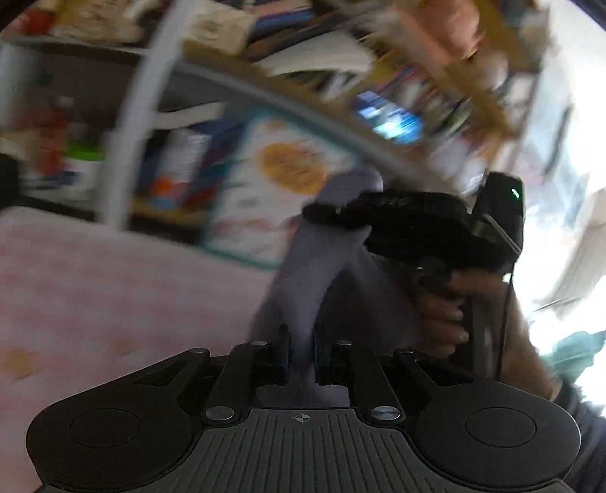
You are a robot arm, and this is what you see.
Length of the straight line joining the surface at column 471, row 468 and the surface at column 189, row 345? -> 28.7 cm.
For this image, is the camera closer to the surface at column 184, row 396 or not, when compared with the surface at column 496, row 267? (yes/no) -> Yes.
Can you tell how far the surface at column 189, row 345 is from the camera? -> 27.4 cm.
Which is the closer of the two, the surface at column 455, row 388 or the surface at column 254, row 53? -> The surface at column 455, row 388.
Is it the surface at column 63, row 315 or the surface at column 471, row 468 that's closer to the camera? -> The surface at column 471, row 468.
